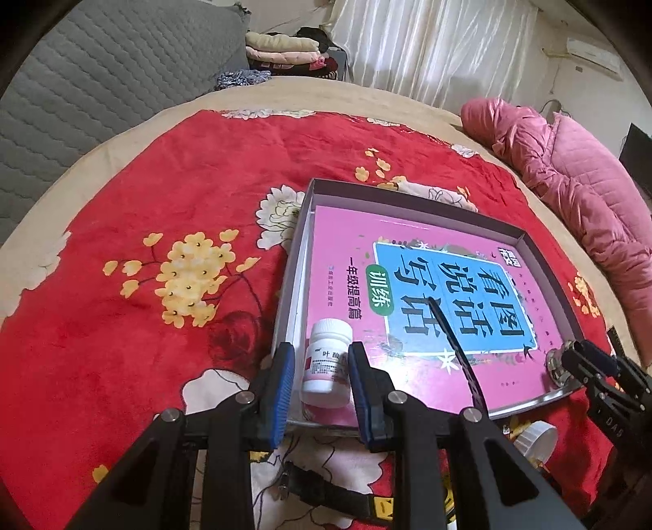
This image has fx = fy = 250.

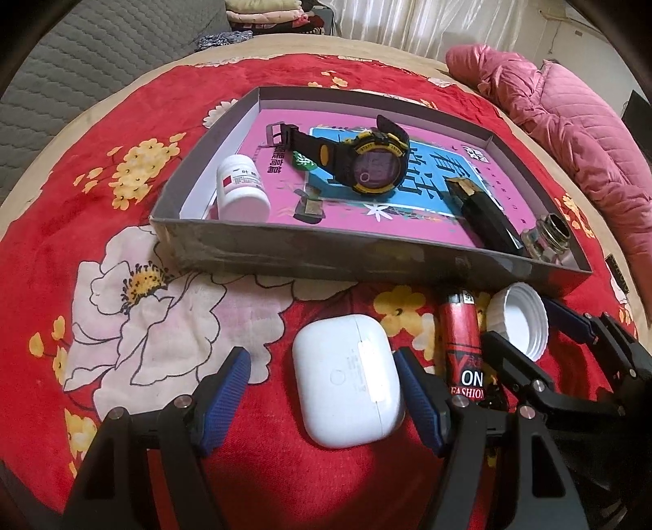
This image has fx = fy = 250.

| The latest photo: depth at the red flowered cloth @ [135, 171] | 16.1 centimeters |
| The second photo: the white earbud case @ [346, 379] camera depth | 9.4 centimeters |
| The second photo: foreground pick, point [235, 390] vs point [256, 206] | point [235, 390] |
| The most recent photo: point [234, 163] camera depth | 12.3 centimeters |
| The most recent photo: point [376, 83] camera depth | 31.3 centimeters |
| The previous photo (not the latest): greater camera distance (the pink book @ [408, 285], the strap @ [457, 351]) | the pink book |
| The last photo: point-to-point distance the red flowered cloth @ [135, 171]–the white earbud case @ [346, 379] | 23.8 centimeters |
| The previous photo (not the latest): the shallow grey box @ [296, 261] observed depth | 18.0 centimeters |
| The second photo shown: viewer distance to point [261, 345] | 11.1 centimeters |
